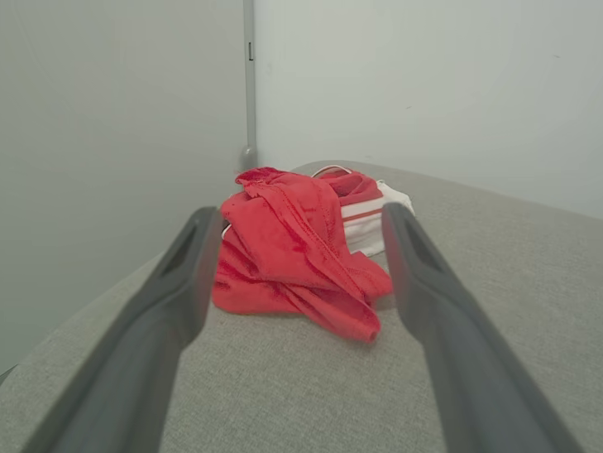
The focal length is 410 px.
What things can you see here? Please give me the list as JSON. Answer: ["crumpled red and white fabric", "grey surface", "pale walls", "vertical grey strip", "two grey gripper fingers"]
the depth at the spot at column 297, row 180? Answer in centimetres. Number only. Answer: 38.3
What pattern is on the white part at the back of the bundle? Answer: A red stripe
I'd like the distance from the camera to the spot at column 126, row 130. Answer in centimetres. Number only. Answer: 64.5
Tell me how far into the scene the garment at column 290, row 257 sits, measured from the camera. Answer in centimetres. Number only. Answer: 30.8
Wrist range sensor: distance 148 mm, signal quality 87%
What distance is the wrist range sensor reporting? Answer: The wrist range sensor reports 148 mm.
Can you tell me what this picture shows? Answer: A crumpled red and white piece of clothing or fabric lies on a grey surface near pale walls, seen between two grey gripper fingers.
